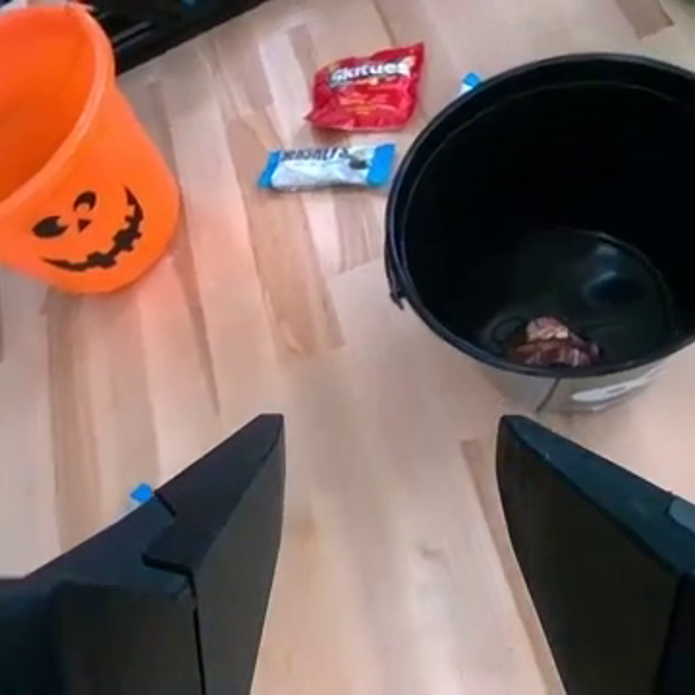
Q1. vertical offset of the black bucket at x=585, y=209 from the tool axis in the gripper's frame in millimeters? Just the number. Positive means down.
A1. -4

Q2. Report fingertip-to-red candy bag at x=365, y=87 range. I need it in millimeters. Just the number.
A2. 387

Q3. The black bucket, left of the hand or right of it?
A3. right

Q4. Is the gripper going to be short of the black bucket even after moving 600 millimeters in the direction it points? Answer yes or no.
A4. No.

